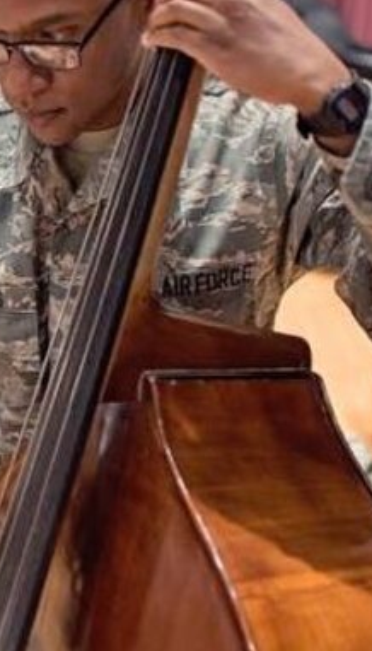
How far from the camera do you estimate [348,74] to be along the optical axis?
30.9 inches

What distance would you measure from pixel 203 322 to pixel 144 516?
0.43ft

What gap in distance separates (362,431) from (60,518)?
2.60 m

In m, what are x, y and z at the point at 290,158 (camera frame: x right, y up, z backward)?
(0.08, 0.13, -1.04)

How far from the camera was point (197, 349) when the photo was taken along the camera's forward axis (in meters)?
0.86

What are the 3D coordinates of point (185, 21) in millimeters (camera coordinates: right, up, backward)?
(0, 172, -765)

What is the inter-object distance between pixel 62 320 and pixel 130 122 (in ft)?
0.57

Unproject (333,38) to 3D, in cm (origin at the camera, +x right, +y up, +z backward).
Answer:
(49, 95, -449)

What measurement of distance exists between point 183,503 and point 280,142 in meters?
0.36

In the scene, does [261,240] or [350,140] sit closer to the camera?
[350,140]

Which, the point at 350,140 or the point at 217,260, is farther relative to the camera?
the point at 217,260

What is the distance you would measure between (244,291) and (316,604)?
34 cm

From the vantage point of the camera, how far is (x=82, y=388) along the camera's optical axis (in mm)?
870

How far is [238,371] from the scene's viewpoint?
2.82 feet

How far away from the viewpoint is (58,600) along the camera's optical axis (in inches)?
36.1

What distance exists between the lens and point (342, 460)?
862mm

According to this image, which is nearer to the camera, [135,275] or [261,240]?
[135,275]

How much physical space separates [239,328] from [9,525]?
0.69ft

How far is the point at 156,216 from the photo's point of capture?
864 millimetres

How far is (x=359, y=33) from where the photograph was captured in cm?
500

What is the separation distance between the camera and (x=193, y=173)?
1.04 m
